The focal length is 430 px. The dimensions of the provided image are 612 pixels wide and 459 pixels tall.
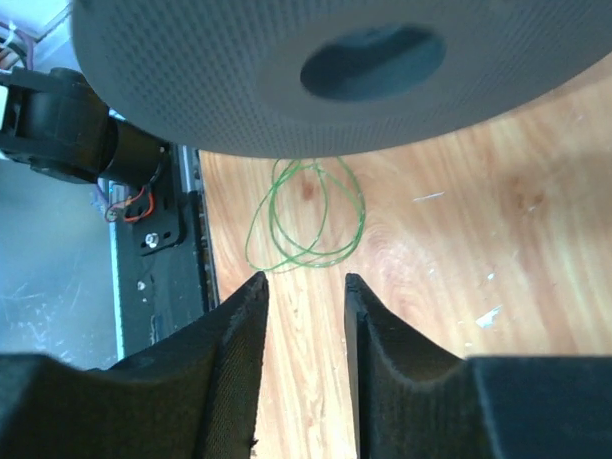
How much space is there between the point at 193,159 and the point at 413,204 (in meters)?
0.25

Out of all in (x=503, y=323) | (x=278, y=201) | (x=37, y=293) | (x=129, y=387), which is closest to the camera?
(x=129, y=387)

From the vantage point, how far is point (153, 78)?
144 millimetres

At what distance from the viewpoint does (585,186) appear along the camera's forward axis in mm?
256

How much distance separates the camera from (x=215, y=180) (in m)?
0.43

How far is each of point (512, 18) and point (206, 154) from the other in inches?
13.78

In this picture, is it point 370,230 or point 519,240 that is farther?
point 370,230

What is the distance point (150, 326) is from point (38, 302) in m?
0.22

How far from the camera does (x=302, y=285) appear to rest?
1.176ft

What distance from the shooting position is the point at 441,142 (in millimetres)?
310

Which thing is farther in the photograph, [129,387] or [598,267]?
[598,267]

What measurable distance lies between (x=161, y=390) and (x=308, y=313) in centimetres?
30.2

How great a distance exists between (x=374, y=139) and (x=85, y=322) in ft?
1.42

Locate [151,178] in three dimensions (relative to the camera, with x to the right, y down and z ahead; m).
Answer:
(-0.161, -0.053, 0.456)

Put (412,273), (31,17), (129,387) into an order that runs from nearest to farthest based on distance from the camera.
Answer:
(129,387) → (412,273) → (31,17)

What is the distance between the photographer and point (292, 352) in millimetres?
355

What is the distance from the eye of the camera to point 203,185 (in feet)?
1.44

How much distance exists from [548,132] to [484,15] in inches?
6.84

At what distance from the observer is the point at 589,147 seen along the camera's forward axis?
25.8 cm

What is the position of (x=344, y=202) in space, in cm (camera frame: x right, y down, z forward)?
(3.2, -2.2, 34.7)

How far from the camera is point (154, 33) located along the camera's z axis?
0.404ft

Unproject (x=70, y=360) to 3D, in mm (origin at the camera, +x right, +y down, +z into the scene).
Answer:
(-274, 153, 512)

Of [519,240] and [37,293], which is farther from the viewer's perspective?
[37,293]
